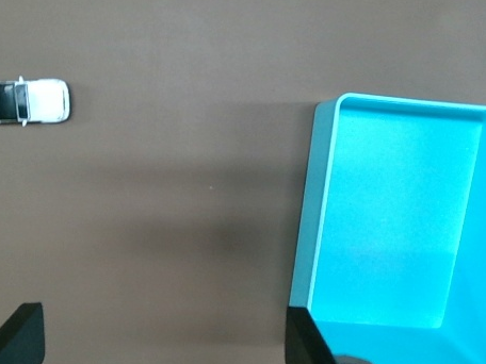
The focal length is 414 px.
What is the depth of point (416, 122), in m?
0.528
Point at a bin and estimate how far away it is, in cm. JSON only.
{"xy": [317, 209], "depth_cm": 46.4}
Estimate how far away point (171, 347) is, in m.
0.571
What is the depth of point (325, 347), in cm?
11.9
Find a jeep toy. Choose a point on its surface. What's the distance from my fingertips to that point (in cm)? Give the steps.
Where the fingertips would meet: pixel (168, 316), depth ≈ 16.4 cm
Jeep toy: pixel (12, 103), depth ≈ 49.1 cm
Ahead = object depth - fingertip depth = 49.1 - 16.4 = 32.7 cm
Right of the fingertips ≈ -20.8 cm
Down from the fingertips ≈ -13.5 cm
Straight-line distance = √(ahead² + right² + down²) = √(32.7² + (-20.8)² + (-13.5)²) = 41.0 cm
